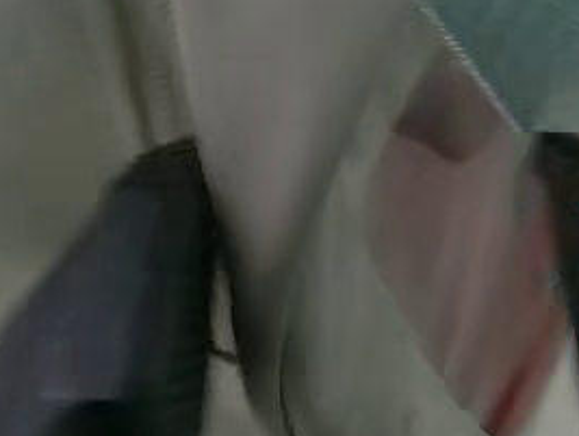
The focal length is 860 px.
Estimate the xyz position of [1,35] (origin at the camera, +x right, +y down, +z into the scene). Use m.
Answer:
(-0.033, -0.021, 0.095)

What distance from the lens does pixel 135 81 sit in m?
0.094

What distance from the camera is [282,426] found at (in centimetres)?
9.6

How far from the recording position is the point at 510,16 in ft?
0.309

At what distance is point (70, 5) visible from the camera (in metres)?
0.092

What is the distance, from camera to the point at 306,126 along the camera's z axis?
0.254ft

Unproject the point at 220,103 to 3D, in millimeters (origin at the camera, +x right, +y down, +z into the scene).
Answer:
(-7, -11, 81)

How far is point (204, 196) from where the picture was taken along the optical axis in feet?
0.279

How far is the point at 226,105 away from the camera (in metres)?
0.081

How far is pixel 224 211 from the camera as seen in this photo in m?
0.084

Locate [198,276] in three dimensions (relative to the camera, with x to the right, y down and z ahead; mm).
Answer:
(-8, 5, 79)

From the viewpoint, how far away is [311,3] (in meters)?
0.075
